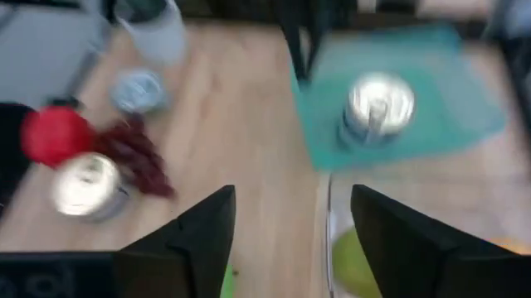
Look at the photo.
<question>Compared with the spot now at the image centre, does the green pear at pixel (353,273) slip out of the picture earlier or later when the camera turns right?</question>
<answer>later</answer>
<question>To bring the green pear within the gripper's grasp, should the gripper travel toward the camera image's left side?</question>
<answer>no</answer>
